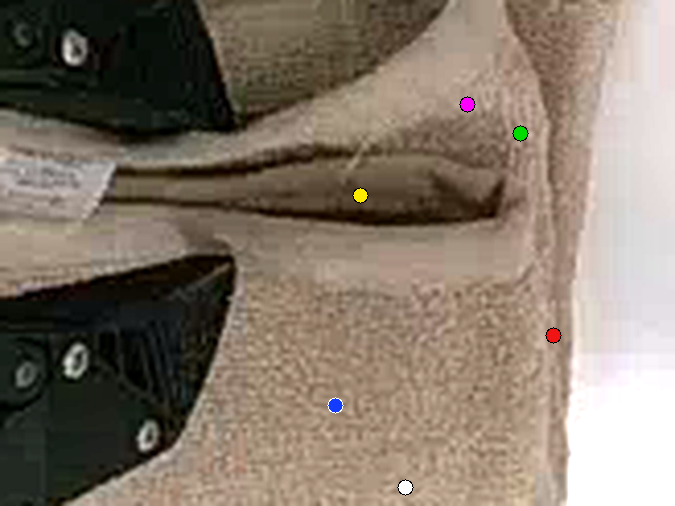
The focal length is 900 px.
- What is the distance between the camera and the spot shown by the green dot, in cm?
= 22.5
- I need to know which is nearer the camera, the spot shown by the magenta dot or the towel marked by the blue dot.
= spot shown by the magenta dot
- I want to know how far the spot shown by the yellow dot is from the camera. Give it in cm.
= 23.5
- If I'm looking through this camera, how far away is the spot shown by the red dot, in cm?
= 25.8
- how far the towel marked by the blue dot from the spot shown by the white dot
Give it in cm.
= 3.5
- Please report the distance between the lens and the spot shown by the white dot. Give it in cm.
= 26.7
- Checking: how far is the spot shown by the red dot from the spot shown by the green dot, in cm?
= 6.6
